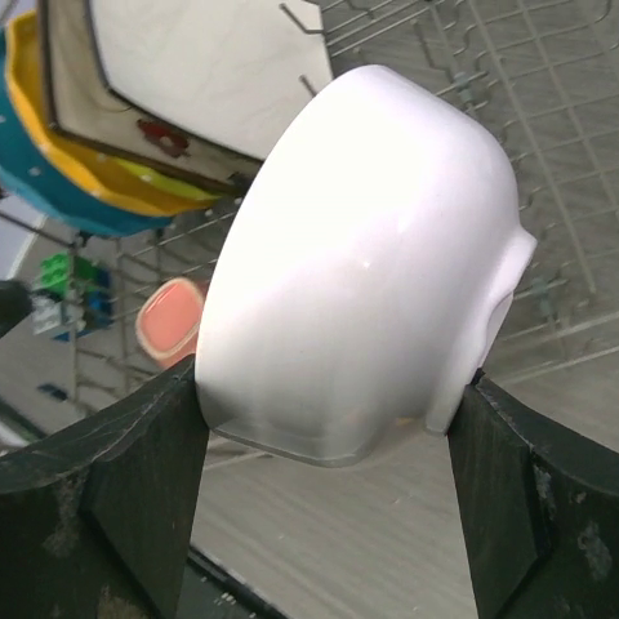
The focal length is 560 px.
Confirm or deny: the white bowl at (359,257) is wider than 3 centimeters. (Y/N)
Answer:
Y
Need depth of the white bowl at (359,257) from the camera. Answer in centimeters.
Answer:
Close to 10.9 centimeters.
